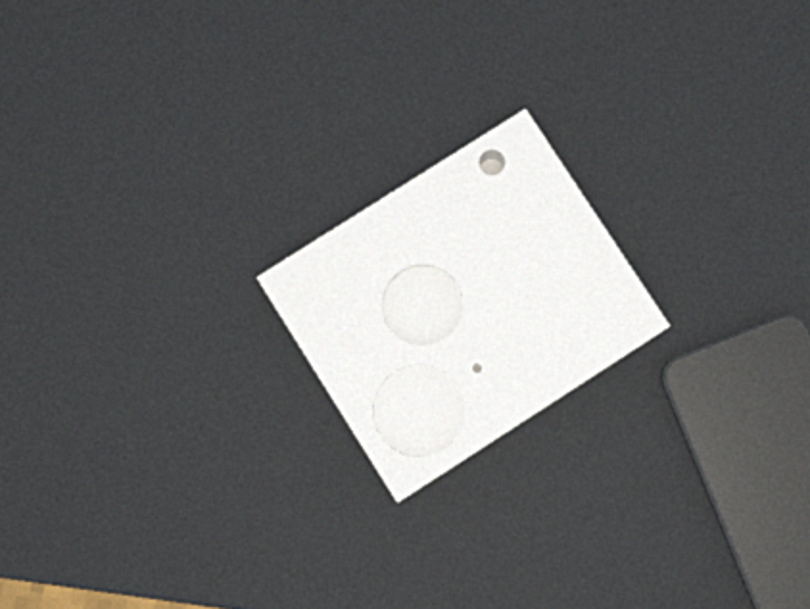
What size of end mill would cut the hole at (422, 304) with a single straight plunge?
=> roughly 4 cm
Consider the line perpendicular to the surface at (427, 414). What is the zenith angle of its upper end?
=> roughly 0 degrees
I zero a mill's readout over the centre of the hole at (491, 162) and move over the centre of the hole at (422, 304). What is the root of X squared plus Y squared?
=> roughly 7 cm
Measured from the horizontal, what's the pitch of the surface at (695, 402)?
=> roughly 0 degrees
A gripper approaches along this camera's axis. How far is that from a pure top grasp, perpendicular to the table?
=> roughly 8 degrees
